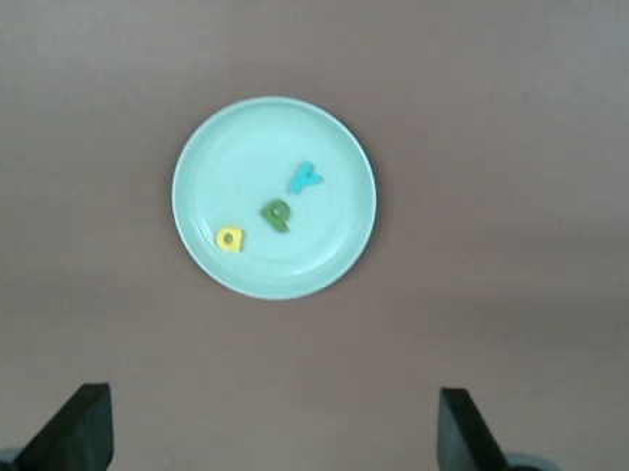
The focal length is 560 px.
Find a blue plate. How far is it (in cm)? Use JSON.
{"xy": [273, 181], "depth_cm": 55.8}
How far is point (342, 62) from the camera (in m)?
0.537
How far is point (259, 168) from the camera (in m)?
0.556
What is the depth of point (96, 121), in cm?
56.1
